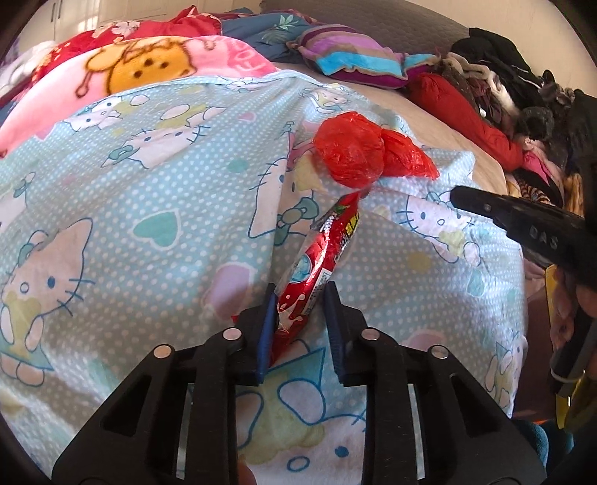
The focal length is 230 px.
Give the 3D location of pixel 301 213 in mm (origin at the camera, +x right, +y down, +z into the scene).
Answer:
(2, -17, 157)

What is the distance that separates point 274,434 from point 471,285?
181 mm

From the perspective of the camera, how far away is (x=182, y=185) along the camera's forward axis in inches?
5.63

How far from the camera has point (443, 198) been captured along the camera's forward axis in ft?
0.715

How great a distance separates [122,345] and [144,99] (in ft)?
1.011

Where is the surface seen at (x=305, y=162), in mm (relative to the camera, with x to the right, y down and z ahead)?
(6, -62, 183)

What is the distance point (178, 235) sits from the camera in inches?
4.90

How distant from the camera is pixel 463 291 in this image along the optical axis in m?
0.146

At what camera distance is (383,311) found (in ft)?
0.401

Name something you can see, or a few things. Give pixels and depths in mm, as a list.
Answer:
- blue cat-print quilt [149, 208]: 126 mm
- red snack wrapper [317, 269]: 114 mm
- crumpled red plastic bag [368, 150]: 171 mm

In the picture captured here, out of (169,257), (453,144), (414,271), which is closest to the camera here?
(169,257)

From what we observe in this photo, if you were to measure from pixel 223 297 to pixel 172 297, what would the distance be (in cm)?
2.8

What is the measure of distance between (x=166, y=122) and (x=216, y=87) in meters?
0.114

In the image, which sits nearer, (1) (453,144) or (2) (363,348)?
(2) (363,348)

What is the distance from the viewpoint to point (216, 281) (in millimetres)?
107

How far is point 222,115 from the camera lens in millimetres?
207

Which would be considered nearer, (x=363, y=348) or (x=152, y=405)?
(x=152, y=405)

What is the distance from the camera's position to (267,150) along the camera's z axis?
0.173m
